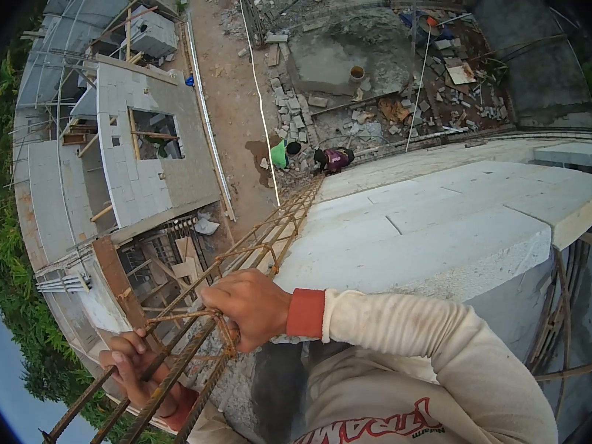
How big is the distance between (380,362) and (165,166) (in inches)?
182.05

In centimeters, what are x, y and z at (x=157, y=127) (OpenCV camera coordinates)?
(-394.7, -272.6, 522.5)

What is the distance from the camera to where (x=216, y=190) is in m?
5.33

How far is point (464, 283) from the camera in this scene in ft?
0.93

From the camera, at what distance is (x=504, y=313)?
1.34 meters

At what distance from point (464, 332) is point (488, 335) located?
3.5 centimetres

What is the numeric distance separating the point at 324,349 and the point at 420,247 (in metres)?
0.37

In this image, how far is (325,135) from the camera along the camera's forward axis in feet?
16.47

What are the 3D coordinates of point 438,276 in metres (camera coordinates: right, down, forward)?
(0.215, 0.080, 0.287)

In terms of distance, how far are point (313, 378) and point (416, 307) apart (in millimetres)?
399

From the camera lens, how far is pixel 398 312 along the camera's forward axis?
0.26 meters

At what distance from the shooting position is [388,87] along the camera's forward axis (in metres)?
4.26

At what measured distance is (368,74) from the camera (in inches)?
175.48

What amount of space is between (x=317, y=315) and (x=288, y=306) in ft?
0.13

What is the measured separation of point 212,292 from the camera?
250 millimetres

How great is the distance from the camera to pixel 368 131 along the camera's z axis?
4.82m

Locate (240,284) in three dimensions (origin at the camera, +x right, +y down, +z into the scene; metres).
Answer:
(-0.067, 0.076, 0.265)
